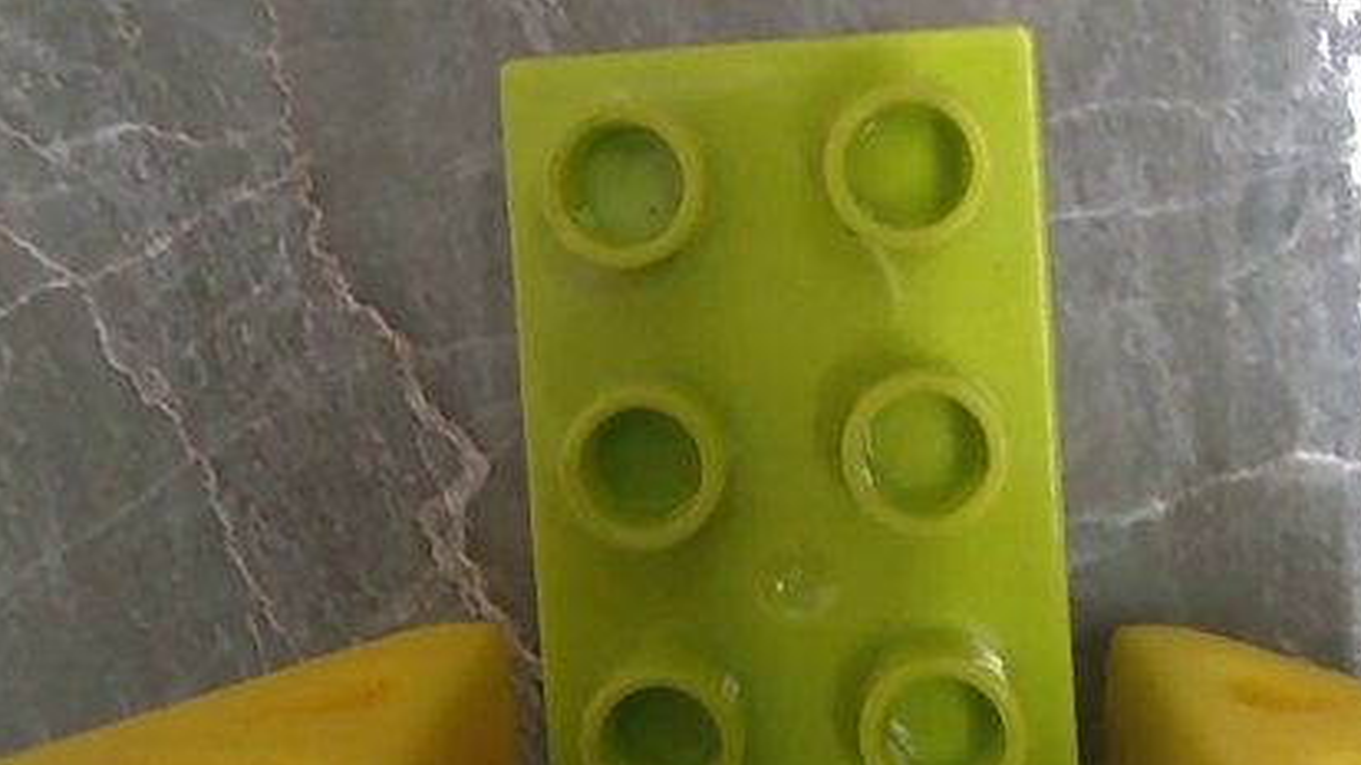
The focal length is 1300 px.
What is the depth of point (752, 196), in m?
0.076
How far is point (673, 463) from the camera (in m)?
0.078
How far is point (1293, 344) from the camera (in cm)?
9.2
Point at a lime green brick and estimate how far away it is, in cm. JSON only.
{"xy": [785, 347], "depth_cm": 7.7}
